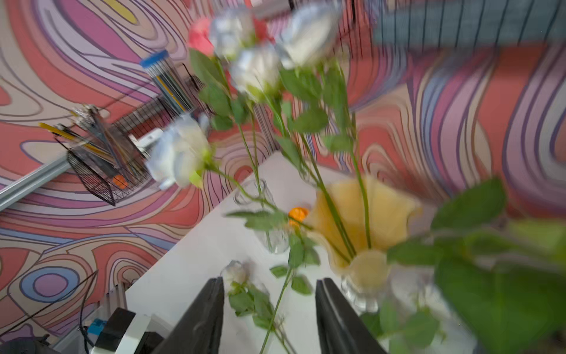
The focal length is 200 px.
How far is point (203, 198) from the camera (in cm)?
76.9
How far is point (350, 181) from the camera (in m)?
0.31
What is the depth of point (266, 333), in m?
0.41
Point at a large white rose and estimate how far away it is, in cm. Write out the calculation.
Position in the image: (305, 42)
Edge pixels: (290, 20), (331, 49)
Span in pixels = √((331 - 290)² + (49 - 20)²) = 50 px
Physical span ≈ 5.8 cm
Depth = focal length · physical span / span in pixels = 200 · 5.8 / 50 = 23.2 cm
